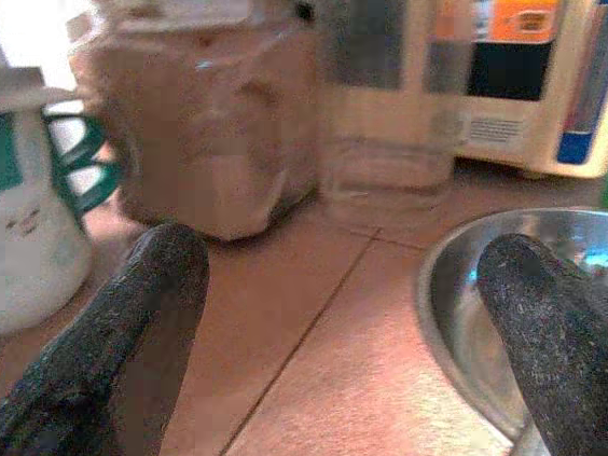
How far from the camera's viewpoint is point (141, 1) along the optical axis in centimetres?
18.9

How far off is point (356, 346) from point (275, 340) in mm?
35

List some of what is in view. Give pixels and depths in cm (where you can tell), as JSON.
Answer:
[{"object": "brown-filled jar", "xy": [204, 126], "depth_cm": 20.6}, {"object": "clear glass", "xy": [386, 170]}]

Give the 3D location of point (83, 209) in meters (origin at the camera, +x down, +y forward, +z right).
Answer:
(-0.010, 0.234, -0.117)

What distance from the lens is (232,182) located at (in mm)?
224

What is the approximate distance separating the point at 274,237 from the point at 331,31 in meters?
0.118

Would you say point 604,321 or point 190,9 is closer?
point 604,321

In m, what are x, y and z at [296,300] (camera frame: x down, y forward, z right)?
(0.035, 0.212, -0.003)

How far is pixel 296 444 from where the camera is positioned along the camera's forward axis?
0.150m

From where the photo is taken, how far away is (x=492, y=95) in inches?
10.34

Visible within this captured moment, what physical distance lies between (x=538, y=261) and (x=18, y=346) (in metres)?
0.210

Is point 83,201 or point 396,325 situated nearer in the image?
point 396,325

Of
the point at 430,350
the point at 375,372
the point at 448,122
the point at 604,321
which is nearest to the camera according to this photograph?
the point at 604,321

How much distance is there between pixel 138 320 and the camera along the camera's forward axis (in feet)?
0.220

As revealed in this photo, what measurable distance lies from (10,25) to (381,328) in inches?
10.47

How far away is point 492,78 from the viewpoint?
25.8cm

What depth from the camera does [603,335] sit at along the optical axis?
6.3 cm

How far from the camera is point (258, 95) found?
211 mm
